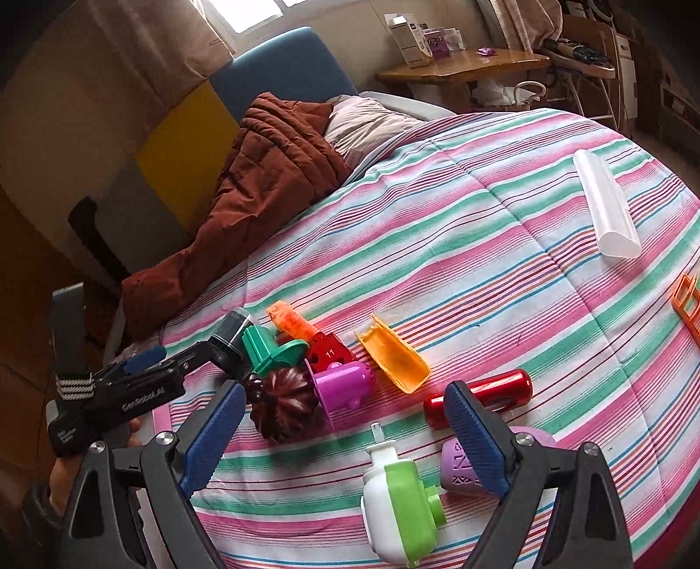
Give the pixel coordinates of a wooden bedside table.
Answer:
(459, 65)

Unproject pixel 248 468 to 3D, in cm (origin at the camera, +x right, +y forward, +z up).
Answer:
(-9.3, 19.1, -16.6)

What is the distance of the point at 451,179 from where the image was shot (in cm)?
30.2

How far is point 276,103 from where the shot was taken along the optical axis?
45.0 centimetres

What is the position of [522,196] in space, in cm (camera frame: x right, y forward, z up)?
(18.9, 24.1, 10.0)

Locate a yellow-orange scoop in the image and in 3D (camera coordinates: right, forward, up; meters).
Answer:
(394, 354), at (0.033, 0.193, -0.051)

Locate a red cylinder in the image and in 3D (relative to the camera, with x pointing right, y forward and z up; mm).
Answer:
(504, 389), at (95, 135, -62)

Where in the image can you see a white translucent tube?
(607, 206)

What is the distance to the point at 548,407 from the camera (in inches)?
5.12

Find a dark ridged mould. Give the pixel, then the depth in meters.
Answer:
[283, 403], 0.183 meters

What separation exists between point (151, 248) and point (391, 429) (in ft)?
3.537

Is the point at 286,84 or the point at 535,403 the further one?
the point at 286,84

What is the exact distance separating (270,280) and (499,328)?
0.270m

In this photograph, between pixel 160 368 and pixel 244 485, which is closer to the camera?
pixel 160 368

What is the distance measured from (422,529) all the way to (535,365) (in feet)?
0.434

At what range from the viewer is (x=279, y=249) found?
1.197 feet

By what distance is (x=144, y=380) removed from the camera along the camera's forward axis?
0.464 ft

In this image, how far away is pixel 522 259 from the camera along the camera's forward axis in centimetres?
20.2

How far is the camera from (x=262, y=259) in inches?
14.65

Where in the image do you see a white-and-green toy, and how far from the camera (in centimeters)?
(402, 498), 10.3 centimeters

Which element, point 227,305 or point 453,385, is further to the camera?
point 227,305

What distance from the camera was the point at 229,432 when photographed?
87 mm

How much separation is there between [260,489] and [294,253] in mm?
276
